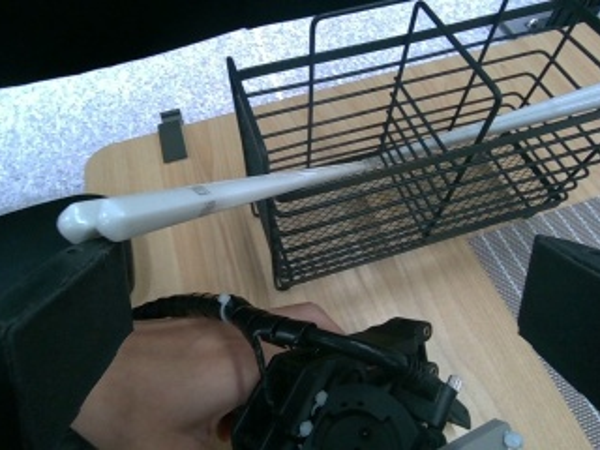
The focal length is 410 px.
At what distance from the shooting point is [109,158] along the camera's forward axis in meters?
0.349

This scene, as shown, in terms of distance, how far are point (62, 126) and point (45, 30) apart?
0.346 m

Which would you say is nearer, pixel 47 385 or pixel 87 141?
pixel 47 385

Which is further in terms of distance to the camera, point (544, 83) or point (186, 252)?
point (544, 83)

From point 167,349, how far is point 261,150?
0.304ft

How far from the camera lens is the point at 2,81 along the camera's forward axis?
1055mm

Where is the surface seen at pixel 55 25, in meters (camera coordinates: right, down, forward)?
(-0.591, -0.482, 0.953)

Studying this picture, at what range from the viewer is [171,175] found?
1.109ft

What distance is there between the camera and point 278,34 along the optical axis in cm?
142.6

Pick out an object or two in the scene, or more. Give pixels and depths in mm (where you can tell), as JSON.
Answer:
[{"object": "white stick", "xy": [377, 160]}, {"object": "basket", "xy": [452, 132], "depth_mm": 256}]

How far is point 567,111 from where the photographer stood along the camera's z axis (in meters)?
0.216

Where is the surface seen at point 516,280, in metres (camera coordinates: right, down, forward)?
(0.150, 0.038, 0.286)

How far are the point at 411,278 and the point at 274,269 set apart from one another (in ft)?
0.338

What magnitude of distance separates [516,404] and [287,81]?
3.976ft

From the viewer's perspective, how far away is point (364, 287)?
28.5cm

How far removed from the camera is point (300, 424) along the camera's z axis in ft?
0.445

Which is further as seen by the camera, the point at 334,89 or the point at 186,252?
the point at 334,89

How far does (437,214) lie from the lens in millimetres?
238
